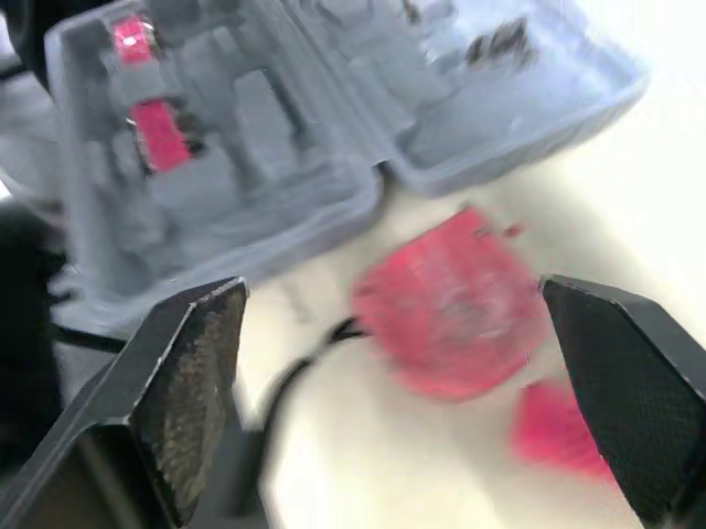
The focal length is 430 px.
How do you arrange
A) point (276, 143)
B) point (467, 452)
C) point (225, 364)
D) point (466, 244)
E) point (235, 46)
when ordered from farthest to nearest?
1. point (235, 46)
2. point (276, 143)
3. point (466, 244)
4. point (467, 452)
5. point (225, 364)

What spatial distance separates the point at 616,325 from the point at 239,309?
0.075 m

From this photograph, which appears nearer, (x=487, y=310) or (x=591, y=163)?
(x=487, y=310)

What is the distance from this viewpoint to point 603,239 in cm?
16.3

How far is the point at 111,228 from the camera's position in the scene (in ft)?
0.568

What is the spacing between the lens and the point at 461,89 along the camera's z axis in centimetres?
19.4

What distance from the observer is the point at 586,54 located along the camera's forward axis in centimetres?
19.3

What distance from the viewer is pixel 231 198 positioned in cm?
17.8

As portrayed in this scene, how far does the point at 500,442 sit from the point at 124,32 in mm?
263

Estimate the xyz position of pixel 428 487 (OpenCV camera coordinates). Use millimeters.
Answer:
(23, 69, 134)

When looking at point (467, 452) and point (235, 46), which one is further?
point (235, 46)

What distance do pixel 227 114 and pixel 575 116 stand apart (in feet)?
0.498

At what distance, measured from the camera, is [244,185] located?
18.2 centimetres

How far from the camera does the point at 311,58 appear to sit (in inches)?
8.27

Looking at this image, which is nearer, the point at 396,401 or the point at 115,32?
the point at 396,401

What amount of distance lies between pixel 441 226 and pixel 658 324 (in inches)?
3.88

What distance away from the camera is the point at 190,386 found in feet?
0.219

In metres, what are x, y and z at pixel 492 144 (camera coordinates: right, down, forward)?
(0.055, -0.048, 0.170)

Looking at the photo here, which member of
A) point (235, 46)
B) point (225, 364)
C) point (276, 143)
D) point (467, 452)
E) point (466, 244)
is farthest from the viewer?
point (235, 46)

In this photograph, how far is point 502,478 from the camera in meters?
0.131

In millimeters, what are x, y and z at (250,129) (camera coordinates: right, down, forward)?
(-46, -62, 194)

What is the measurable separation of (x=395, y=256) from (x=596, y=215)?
8.1cm

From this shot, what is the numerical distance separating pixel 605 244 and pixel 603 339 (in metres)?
0.102
